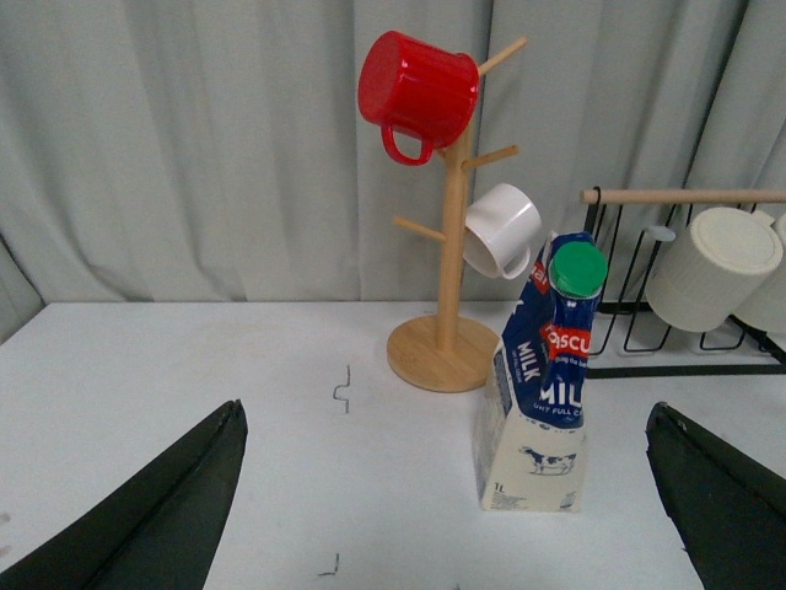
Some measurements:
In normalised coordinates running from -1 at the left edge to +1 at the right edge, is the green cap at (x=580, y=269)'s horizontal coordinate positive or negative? positive
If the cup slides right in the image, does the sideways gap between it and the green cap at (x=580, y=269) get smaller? yes
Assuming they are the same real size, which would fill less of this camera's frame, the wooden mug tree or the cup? the wooden mug tree
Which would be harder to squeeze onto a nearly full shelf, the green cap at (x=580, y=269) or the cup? the cup
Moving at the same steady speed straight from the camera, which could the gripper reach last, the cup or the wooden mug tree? the wooden mug tree
